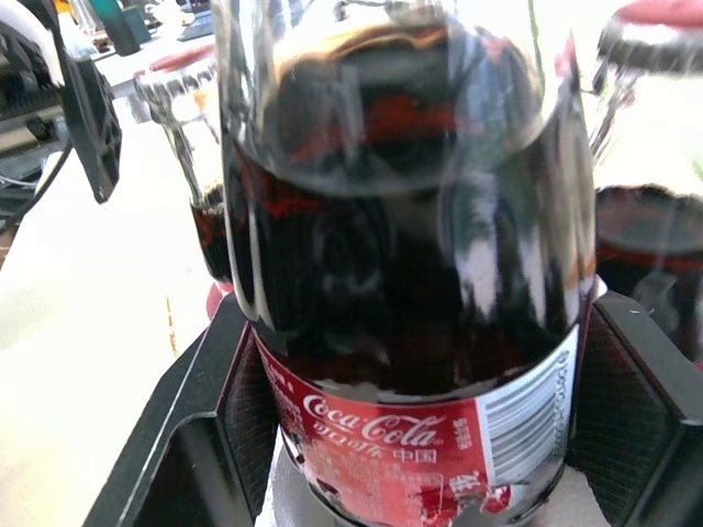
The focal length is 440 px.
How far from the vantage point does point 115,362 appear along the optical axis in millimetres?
277

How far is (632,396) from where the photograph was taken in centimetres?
6.1

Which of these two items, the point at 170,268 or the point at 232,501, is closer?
the point at 232,501

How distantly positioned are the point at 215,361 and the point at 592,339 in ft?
0.193

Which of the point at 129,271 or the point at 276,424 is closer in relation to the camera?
the point at 276,424

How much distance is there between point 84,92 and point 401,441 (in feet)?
0.575

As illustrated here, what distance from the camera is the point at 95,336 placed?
0.305 m

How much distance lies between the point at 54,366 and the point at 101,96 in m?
0.209

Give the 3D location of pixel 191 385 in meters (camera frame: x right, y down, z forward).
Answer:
(-0.021, 0.017, 0.060)

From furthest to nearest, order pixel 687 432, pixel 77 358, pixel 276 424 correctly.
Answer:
pixel 77 358
pixel 276 424
pixel 687 432

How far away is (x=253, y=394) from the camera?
6.6 cm

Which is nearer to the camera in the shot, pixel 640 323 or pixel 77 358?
pixel 640 323

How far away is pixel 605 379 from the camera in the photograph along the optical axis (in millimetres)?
65

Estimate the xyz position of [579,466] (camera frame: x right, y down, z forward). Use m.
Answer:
(0.039, 0.034, 0.071)

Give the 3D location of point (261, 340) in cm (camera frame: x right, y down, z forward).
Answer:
(-1.2, 1.1, 6.2)

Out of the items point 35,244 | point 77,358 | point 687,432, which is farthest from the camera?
point 35,244

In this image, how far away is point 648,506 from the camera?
6.0 centimetres

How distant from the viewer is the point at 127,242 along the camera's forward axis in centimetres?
39.9

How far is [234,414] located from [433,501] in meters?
0.031

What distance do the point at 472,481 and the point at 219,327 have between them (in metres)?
0.044

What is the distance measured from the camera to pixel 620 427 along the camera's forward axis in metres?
0.063

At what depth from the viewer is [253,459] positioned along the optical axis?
0.217ft
